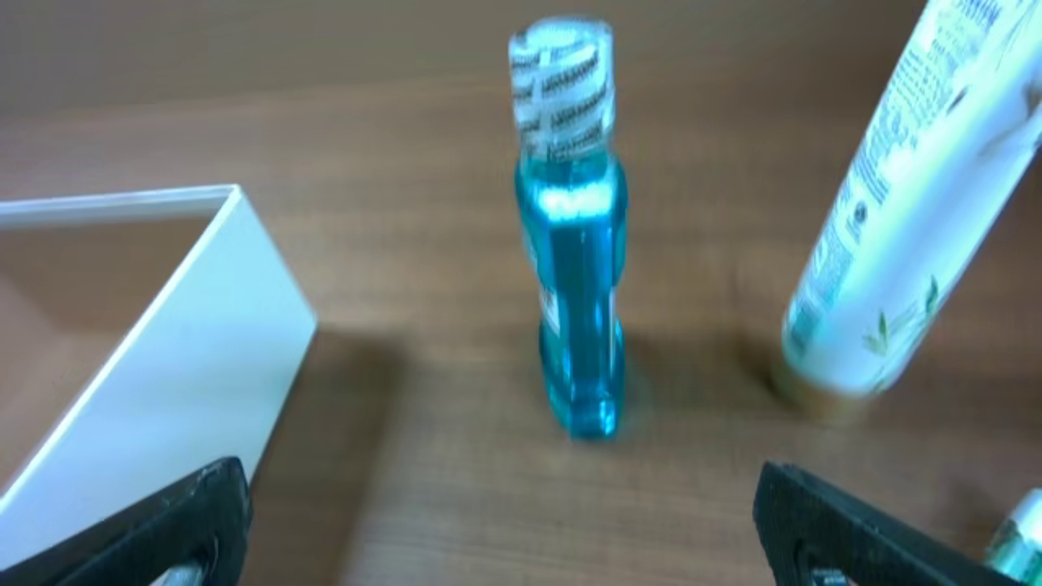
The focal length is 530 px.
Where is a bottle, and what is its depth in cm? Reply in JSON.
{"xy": [570, 178], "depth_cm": 16.3}
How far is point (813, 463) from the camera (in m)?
0.23
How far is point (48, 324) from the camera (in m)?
0.34
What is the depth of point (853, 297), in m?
0.20
